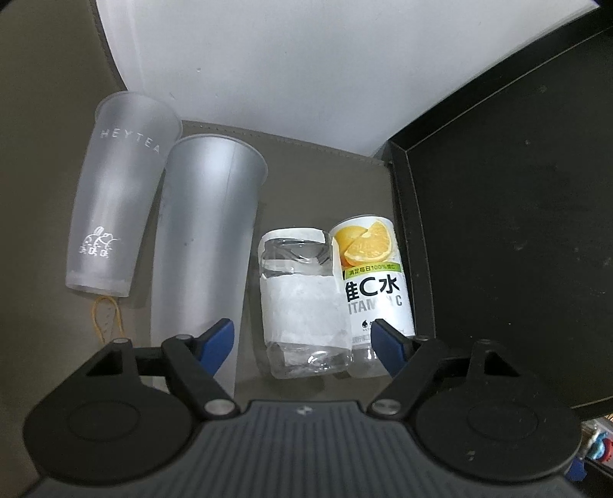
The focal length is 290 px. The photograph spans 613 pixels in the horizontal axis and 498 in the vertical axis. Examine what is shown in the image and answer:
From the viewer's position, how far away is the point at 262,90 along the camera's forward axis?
0.907 feet

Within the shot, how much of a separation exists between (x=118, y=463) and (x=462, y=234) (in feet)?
0.975

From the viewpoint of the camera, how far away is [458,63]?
209 mm

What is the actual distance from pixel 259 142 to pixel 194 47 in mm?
133

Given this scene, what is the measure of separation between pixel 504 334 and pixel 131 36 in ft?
1.525

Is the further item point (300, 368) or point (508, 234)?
point (508, 234)

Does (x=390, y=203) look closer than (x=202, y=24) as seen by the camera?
No

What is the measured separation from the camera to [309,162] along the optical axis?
0.299 m

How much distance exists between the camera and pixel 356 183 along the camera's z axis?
30.7 cm

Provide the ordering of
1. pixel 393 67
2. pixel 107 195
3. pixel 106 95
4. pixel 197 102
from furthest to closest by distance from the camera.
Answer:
1. pixel 197 102
2. pixel 393 67
3. pixel 106 95
4. pixel 107 195

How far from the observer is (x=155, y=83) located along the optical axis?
259 millimetres

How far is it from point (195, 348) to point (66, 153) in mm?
197

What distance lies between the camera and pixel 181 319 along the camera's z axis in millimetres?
156

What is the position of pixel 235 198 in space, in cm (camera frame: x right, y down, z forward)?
(-4.5, -3.7, 18.5)

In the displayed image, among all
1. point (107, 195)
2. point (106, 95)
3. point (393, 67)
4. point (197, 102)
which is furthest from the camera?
point (197, 102)

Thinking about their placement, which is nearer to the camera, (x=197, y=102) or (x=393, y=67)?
(x=393, y=67)

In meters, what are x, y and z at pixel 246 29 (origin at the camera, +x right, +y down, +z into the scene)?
(-0.055, -0.217, 0.209)

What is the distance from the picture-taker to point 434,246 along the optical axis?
28.0 cm

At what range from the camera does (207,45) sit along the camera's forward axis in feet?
0.730

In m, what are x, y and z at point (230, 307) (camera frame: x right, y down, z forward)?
(-0.046, 0.033, 0.173)

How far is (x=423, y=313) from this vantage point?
25.8cm

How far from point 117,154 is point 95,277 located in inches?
3.44
